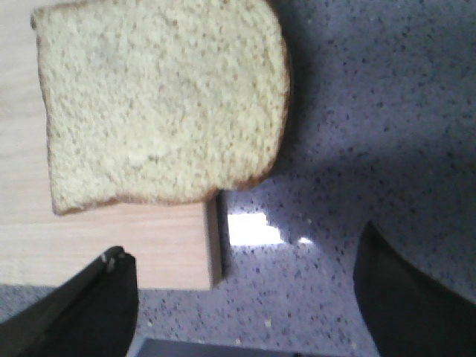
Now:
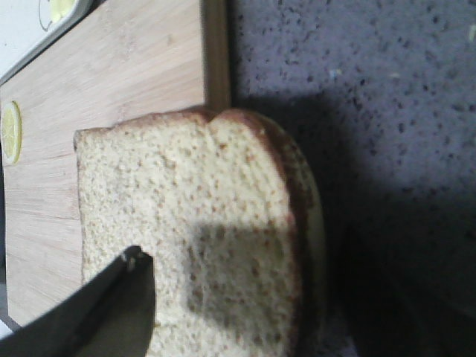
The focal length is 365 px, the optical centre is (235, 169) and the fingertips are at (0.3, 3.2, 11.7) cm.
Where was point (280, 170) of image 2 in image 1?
[274, 11]
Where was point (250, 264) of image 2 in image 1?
[251, 81]
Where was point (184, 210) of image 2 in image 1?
[188, 55]
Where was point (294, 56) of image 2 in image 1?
out of view
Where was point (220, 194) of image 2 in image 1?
[224, 36]
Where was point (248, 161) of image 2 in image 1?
[248, 9]
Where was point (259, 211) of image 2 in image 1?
[258, 42]
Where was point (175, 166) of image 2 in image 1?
[176, 22]
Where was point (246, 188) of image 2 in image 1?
[247, 28]
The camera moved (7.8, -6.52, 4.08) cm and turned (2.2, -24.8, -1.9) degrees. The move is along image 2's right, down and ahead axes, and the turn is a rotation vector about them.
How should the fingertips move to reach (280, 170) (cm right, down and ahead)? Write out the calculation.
Match in image 1: (274, 11)
Lens distortion: small
With the camera's turn undone = (274, 11) rotated by (-2.2, 24.8, 1.9) degrees = (457, 8)
Parallax in x = 457 - 280 = 177 px
Pixels from centre = 457 - 235 = 222 px
Depth = (focal length × move right - pixels from centre × move ahead) / parallax = (365 × 7.8 - 222 × 4.08) / 177 = (2847 - 905.76) / 177 = 1941.24 / 177 = 11.0 cm
Right of the camera = (x - centre x) × depth / focal length = (280 - 235) × 11.0 / 365 = 1.4 cm
Down from the camera = (y - centre y) × depth / focal length = (170 - 169) × 11.0 / 365 = 0.0 cm
Offset = (right, down, depth) - fingertips = (1.4, 0.0, 11.0) - (0.3, 3.2, 11.7) = (1.1, -3.2, -0.7) cm
Is that point where the fingertips would close? no
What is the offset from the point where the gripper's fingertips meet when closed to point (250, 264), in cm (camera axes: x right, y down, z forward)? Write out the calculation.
Match in image 1: (251, 81)
Lens distortion: small
With the camera's turn undone = (251, 81) rotated by (-2.2, 24.8, 1.9) degrees = (426, 89)
Parallax in x = 426 - 250 = 176 px
Pixels from centre = 426 - 235 = 191 px
Depth = (focal length × move right - pixels from centre × move ahead) / parallax = (365 × 7.8 - 191 × 4.08) / 176 = (2847 - 779.28) / 176 = 2067.72 / 176 = 11.7 cm
Right of the camera = (x - centre x) × depth / focal length = (250 - 235) × 11.7 / 365 = 0.5 cm
Down from the camera = (y - centre y) × depth / focal length = (264 - 169) × 11.7 / 365 = 3.0 cm
Offset = (right, down, depth) - fingertips = (0.5, 3.0, 11.7) - (0.3, 3.2, 11.7) = (0.2, -0.2, 0.0) cm
Is that point where the fingertips would close? yes
